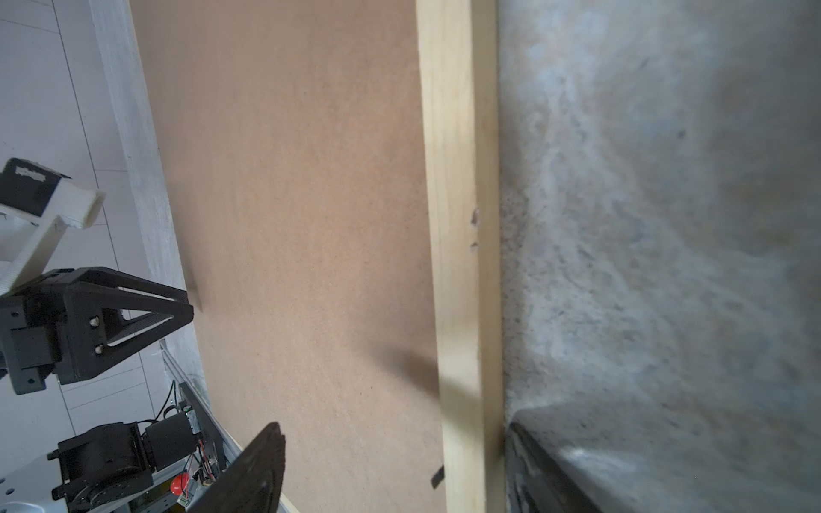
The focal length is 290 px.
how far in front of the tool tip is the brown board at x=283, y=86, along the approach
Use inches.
roughly 3.6 in

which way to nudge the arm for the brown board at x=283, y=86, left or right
left

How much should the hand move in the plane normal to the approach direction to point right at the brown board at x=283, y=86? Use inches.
left by 1.9 in, up by 4.0 in

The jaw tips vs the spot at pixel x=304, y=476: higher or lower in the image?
higher

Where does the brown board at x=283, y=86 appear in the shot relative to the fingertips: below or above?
above

